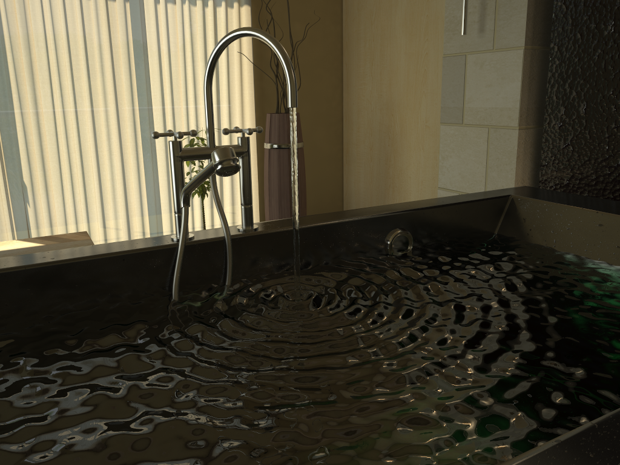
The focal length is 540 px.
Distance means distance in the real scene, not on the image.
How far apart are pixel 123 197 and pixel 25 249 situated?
840 mm

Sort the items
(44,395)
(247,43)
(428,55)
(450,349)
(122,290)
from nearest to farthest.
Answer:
1. (44,395)
2. (450,349)
3. (122,290)
4. (428,55)
5. (247,43)

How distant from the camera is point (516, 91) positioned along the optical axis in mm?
2145

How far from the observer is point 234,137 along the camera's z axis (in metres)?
3.49

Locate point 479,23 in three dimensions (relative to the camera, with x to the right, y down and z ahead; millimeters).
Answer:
(715, -849, 2268)

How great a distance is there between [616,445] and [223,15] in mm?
3302

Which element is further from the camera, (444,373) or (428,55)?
(428,55)

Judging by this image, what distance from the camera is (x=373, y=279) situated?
4.24 feet

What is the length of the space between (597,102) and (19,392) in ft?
6.28

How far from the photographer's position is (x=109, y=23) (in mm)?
3009

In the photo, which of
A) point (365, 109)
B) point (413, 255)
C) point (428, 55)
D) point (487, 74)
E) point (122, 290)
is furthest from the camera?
point (365, 109)

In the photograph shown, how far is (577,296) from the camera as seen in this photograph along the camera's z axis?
116cm

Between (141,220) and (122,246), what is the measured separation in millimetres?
2222

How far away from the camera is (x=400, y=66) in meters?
3.26

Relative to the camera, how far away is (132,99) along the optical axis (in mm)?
3156

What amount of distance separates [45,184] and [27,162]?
151 millimetres

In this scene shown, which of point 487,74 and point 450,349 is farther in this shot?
point 487,74

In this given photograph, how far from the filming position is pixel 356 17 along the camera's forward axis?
3.60m

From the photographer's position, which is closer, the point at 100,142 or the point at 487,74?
the point at 487,74

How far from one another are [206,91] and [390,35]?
239 cm

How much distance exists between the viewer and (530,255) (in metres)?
1.45

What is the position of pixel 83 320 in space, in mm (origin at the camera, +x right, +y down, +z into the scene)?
(-457, 195, 1085)

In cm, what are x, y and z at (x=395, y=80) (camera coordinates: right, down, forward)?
(53, -89, 332)
